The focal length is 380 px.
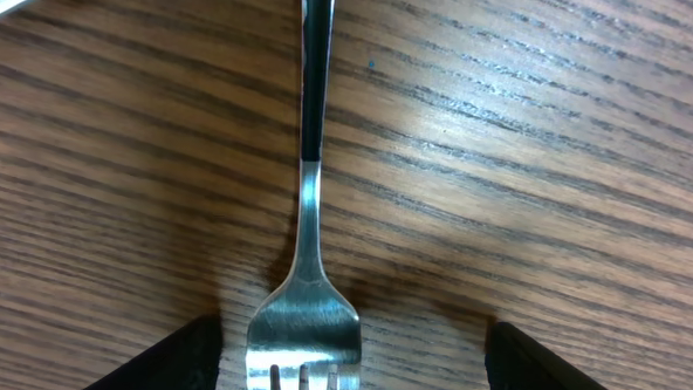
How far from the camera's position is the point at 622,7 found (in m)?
0.075

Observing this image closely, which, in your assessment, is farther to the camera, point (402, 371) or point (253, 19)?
point (402, 371)

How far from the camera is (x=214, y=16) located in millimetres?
77

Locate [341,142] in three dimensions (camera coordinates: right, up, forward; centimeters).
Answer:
(-0.1, 1.1, 8.3)

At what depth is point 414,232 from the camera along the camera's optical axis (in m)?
0.088

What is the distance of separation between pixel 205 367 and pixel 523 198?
83 mm

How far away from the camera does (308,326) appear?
86 mm

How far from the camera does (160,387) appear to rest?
0.223 ft

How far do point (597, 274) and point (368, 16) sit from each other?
80 millimetres

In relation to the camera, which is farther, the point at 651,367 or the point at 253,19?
the point at 651,367

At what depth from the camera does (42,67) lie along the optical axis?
3.15 inches

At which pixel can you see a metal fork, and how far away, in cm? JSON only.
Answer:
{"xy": [304, 280], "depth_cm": 8.8}

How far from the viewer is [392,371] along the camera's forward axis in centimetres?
9.9

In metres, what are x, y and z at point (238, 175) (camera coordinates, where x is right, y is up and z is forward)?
(-0.024, 0.004, 0.086)

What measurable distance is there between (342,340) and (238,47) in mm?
67

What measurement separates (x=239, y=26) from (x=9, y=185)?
0.210 ft

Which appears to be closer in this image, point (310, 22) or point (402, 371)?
point (310, 22)

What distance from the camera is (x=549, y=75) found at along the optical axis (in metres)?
0.079
